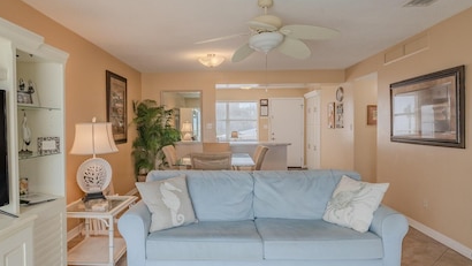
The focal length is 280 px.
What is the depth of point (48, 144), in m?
2.141
